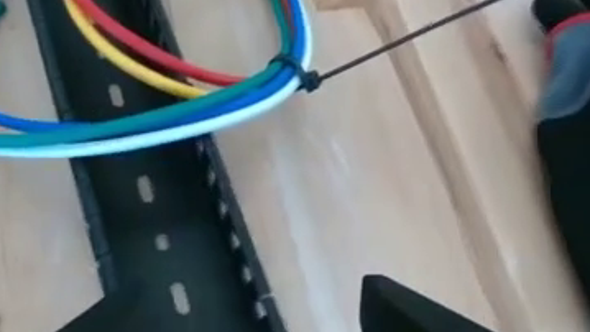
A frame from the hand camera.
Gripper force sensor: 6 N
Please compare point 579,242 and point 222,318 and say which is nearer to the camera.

Point 222,318, I think.

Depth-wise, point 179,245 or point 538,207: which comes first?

Point 179,245, I think.

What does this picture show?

A bundle of coloured cables bound with a zip tie lies across a dark slotted channel on a pale wooden surface.

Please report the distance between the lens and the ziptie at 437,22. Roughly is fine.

Approximately 30 centimetres.

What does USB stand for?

Universal Serial Bus

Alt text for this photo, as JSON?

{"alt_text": "Colourful cables held by a zip tie above a slotted channel on a wooden surface"}

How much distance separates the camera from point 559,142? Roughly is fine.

I'd say 26 centimetres.

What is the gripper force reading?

The gripper force sensor reads 6 N.

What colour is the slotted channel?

Black

